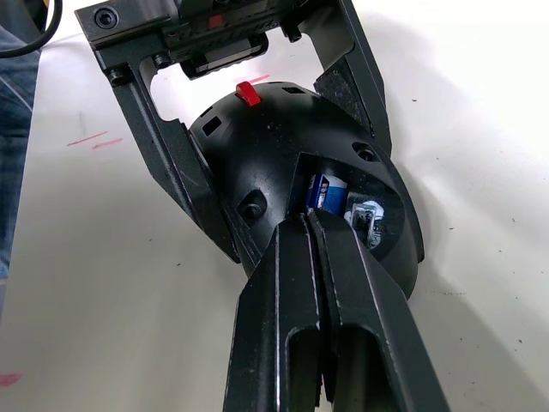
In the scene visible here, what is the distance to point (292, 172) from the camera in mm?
99

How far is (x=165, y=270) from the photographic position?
11.5 centimetres

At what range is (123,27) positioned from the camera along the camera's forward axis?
0.09m

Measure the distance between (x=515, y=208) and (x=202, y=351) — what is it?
110mm

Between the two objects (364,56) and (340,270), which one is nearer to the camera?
(340,270)

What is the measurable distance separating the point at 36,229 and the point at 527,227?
0.588ft

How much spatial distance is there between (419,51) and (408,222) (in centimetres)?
10.8

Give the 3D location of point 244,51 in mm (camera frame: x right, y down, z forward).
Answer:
(-12, -58, 128)

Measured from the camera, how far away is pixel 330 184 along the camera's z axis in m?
0.10

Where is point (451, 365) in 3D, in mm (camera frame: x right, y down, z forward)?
(46, 42, 86)

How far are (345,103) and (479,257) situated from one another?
6.9 centimetres

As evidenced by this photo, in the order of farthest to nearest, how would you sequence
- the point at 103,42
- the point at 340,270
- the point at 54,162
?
the point at 54,162 → the point at 103,42 → the point at 340,270

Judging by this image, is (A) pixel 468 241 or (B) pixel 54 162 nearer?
(A) pixel 468 241

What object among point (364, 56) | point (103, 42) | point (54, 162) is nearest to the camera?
point (103, 42)

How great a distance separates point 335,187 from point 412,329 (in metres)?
0.05

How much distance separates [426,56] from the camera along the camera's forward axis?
16.1cm

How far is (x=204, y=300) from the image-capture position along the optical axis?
4.19 inches

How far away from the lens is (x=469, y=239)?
10.7 cm

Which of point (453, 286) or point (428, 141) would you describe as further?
point (428, 141)

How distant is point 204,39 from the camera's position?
0.11 meters

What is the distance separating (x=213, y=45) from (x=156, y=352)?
0.10 meters

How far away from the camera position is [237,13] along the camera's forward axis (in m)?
0.11

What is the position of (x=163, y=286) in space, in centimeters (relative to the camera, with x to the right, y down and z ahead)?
(-3.7, 2.8, 11.1)
